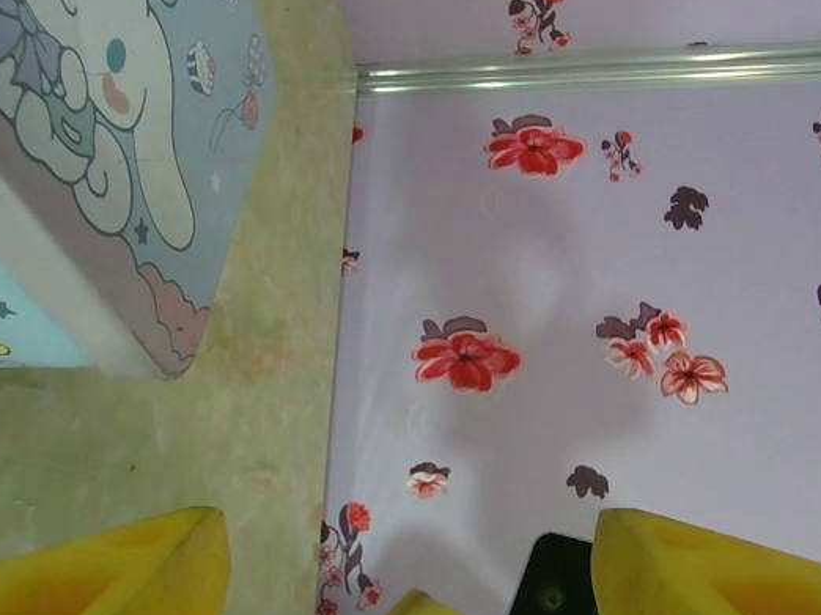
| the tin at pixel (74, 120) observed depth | 0.115 m |
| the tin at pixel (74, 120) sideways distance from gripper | left: 0.063 m |
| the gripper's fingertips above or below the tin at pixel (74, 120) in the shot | below |
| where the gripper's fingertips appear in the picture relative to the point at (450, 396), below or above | below |
